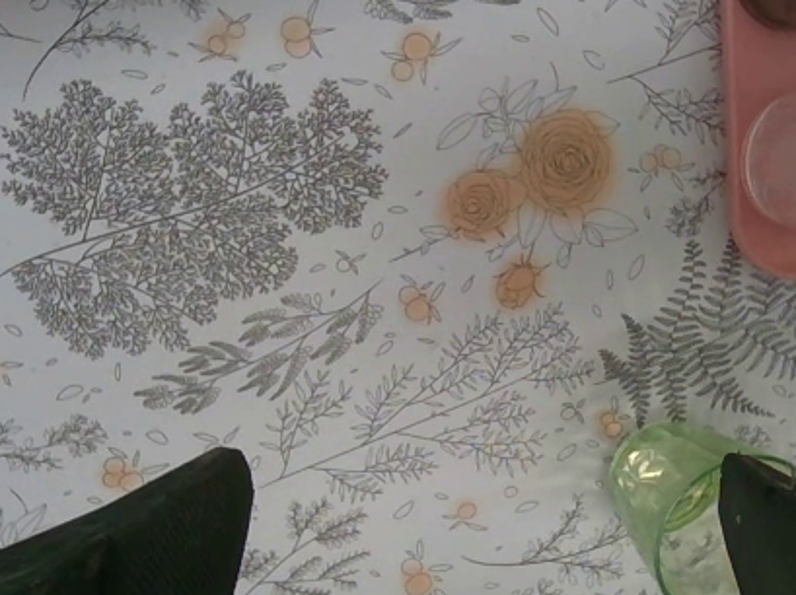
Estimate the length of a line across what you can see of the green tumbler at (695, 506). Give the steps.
Physical size ~ 6.5 cm
Opposite edges: (659, 583), (729, 437)
Apparent size = sqrt((729 - 659)**2 + (583 - 437)**2) = 162 px
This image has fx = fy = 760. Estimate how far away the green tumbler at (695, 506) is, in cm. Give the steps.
Distance from the camera = focal length * physical size / apparent size = 760 * 6.5 / 162 = 30.5 cm
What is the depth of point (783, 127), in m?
0.307
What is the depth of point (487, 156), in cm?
32.2
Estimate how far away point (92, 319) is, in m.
0.308
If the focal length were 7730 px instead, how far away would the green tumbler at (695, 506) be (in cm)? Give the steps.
Distance from the camera = focal length * physical size / apparent size = 7730 * 6.5 / 162 = 310.2 cm
